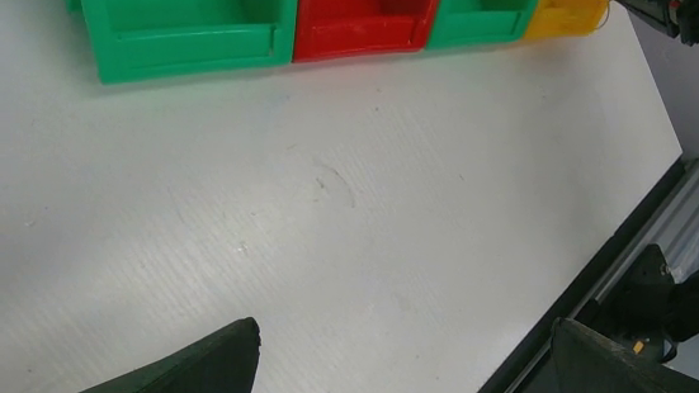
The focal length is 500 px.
Along the line the hand is pointing, how far ahead of the fingertips does the red bin at (x=359, y=5) lie?
[A] 0.673m
[B] 0.343m
[C] 1.321m
B
In a straight line, how far is the green bin at (x=161, y=18) from the fingertips?
[A] 0.298m
[B] 0.190m
A
How far should you strafe to line up with the red bin at (x=359, y=5)?
[A] right 0.039m
[B] left 0.039m
B
